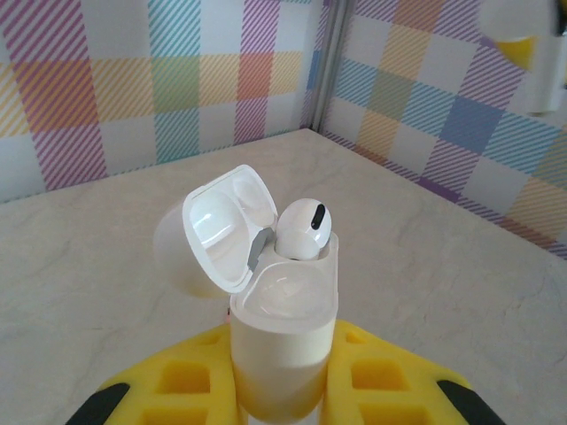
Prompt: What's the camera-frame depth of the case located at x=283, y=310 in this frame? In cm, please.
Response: The depth is 6.7 cm.

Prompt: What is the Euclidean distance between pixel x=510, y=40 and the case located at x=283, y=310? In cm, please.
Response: The distance is about 7.6 cm.

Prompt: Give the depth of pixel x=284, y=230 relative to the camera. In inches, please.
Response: It's 3.6 in away.

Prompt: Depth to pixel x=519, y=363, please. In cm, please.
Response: Roughly 36.7 cm from the viewpoint.

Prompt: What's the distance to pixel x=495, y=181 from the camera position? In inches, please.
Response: Its depth is about 25.6 in.

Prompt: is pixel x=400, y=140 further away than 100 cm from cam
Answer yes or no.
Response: No.

